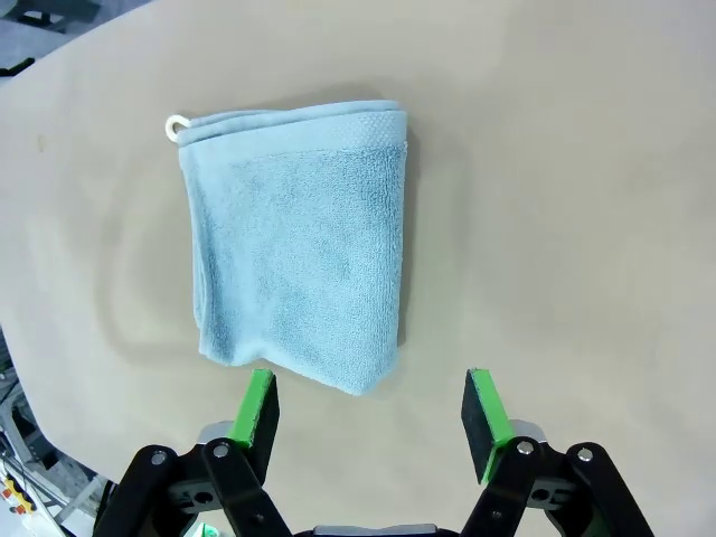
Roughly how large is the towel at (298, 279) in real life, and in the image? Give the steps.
Physical size ≈ 17.6 cm
Edges: (285, 110), (306, 376)
Apparent size = √((306 − 285)² + (376 − 110)²) = 267 px
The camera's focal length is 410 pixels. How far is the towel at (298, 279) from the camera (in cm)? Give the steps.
Depth = focal length × physical size / apparent size = 410 × 17.6 / 267 = 27.0 cm
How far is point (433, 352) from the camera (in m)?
0.281
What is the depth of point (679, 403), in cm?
23.7
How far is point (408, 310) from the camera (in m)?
0.277
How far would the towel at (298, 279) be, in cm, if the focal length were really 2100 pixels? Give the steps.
Depth = focal length × physical size / apparent size = 2100 × 17.6 / 267 = 138.4 cm
